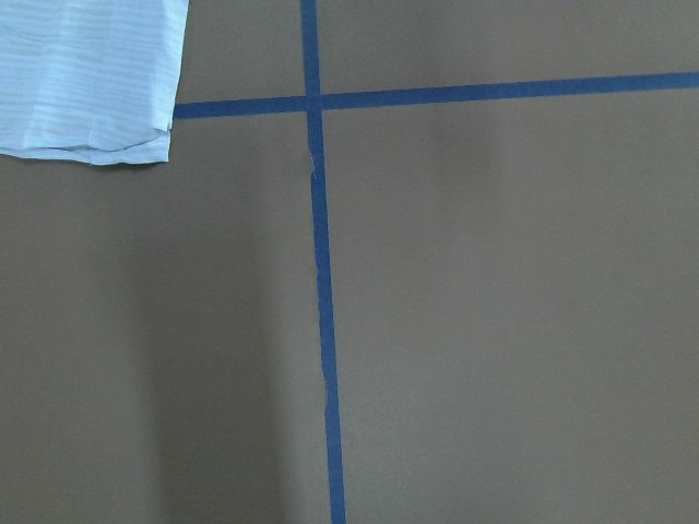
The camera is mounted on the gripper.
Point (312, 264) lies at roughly 338mm from the camera.
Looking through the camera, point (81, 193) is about 336mm away.
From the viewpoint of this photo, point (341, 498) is 346mm away.
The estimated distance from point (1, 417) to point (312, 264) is 238mm.
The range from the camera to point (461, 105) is 332mm.
